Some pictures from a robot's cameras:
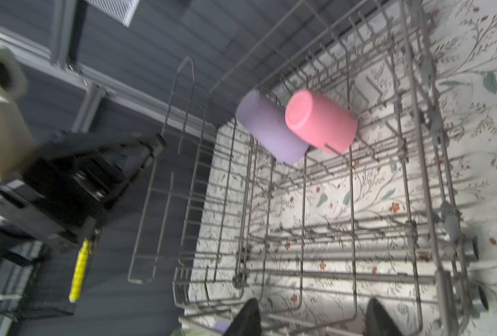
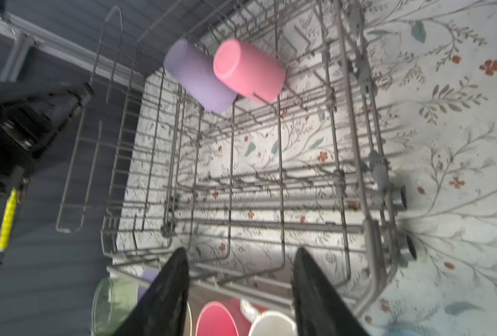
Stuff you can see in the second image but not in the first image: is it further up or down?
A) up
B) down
B) down
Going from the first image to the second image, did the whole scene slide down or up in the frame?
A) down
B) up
B) up
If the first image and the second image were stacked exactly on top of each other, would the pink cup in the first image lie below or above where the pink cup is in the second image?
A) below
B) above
A) below
